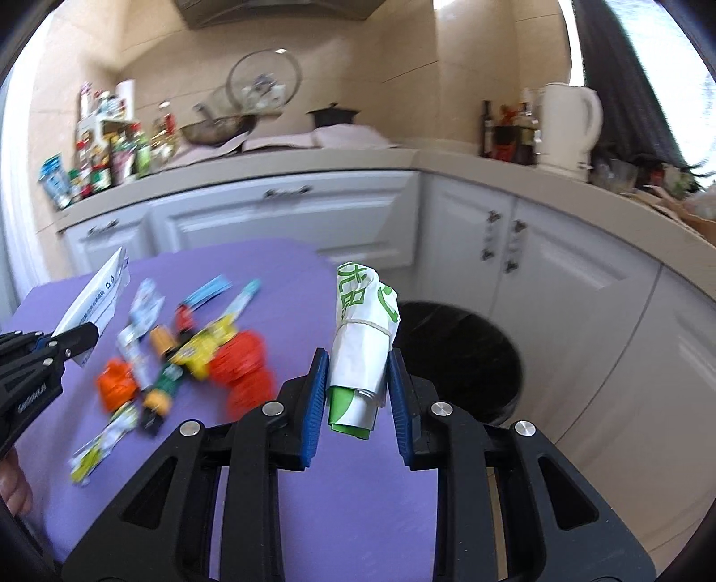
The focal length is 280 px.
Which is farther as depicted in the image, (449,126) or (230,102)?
(230,102)

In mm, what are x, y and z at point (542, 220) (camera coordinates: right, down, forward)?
(355, -132, 438)

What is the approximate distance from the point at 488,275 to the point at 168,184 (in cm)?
86.4

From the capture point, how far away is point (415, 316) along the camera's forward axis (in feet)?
1.564

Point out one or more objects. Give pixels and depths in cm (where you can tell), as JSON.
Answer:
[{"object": "white kettle", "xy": [568, 130], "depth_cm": 44.5}, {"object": "pan", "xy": [215, 128], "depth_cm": 69.8}, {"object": "black bin", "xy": [461, 354], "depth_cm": 45.6}, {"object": "orange bag", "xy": [117, 385]}, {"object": "rolled white-and-green bag", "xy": [363, 327], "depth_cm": 11.9}, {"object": "red bag", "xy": [242, 363], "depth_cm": 18.6}]

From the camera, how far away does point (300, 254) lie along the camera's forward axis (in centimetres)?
46.9

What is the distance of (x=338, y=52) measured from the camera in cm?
95.7

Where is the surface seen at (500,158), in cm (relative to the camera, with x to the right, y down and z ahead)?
(54.6, -50.5, 87.8)

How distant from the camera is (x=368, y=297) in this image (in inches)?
5.12

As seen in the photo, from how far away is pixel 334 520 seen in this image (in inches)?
4.76

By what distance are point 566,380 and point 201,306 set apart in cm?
65.3

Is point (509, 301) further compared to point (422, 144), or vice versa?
point (422, 144)

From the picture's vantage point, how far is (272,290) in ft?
1.165

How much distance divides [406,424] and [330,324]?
0.727 feet

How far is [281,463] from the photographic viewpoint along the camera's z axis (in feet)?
0.211

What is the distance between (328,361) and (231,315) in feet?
0.652

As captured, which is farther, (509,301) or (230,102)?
(230,102)

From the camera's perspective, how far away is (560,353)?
432 mm
